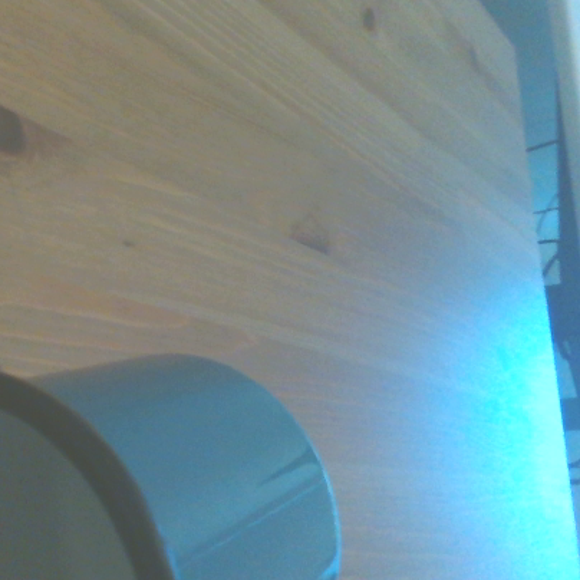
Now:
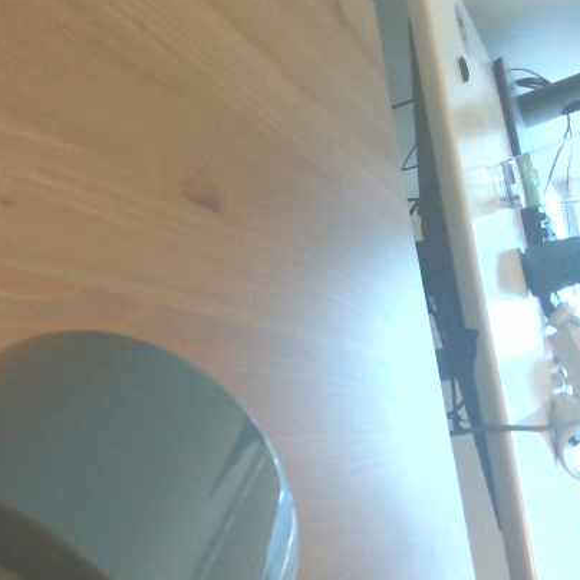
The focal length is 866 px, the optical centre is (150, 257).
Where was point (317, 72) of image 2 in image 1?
[443, 118]
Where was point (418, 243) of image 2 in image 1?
[550, 287]
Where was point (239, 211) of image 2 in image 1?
[348, 253]
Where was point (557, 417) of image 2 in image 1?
out of view
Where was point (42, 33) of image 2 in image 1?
[169, 97]
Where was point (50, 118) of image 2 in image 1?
[172, 170]
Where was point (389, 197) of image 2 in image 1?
[517, 240]
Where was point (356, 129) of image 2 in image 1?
[483, 173]
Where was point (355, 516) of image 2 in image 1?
[453, 552]
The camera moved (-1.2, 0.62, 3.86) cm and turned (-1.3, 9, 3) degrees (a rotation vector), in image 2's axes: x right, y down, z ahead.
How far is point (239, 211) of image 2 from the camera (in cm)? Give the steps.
Same point in image 1: (348, 253)
Lens distortion: small
Without the rotation = (348, 253) rotated by (1.3, -9, -3) degrees = (208, 227)
Parallax in x = 208 - 239 = -31 px
Pixels from centre = 208 - 150 = 58 px
Depth = (focal length · move right - pixels from centre · move ahead) / parallax = (866 · (-1.2) - 58 · 3.86) / (-31) = (-1039.2 - 223.88) / (-31) = -1263.08 / (-31) = 40.7 cm
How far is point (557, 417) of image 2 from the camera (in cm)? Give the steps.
Same point in image 1: out of view, so can't triangulate
Depth by eye ≈ 116.1 cm
